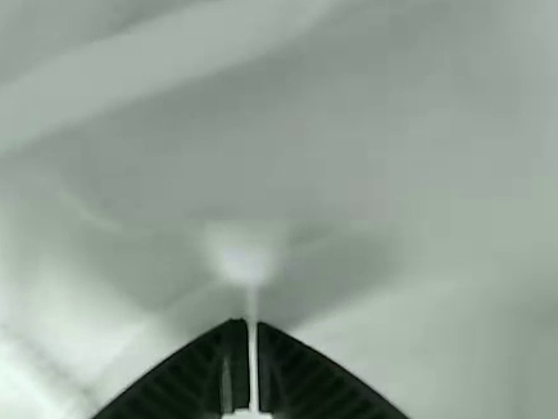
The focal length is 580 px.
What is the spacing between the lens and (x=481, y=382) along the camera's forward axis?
15.9cm

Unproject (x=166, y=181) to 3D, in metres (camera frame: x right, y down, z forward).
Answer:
(-0.028, -0.007, 0.143)

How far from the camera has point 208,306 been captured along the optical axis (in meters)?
0.152

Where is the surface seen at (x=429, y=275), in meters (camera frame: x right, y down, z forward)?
(0.040, 0.018, 0.153)

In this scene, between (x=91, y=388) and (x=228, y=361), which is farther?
(x=91, y=388)

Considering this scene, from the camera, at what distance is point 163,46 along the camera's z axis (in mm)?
133

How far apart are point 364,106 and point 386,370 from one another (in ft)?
0.235

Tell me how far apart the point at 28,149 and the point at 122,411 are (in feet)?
0.214

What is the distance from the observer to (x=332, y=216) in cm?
14.9

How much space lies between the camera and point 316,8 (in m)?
0.132

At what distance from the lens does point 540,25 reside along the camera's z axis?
127 mm

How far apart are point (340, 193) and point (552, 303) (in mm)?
65

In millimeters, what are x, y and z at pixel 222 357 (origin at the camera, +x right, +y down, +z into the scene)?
(-13, 34, 131)

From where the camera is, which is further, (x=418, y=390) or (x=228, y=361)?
(x=418, y=390)

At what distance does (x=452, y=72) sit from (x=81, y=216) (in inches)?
3.77

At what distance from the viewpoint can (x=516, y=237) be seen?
150mm

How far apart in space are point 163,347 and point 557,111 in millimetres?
115

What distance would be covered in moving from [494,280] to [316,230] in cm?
5.0

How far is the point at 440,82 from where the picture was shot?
5.52 inches

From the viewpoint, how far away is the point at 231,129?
141mm
